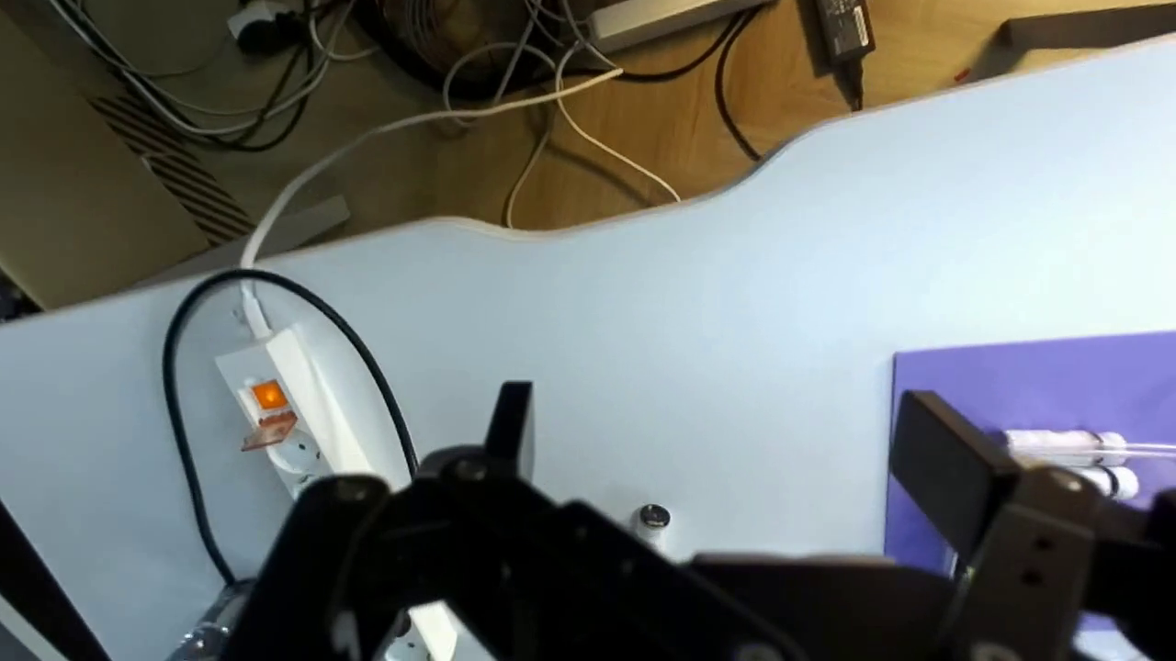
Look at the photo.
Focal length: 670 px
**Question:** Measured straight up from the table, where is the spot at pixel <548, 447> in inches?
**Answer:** 0.0

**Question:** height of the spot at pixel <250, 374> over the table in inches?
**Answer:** 1.4

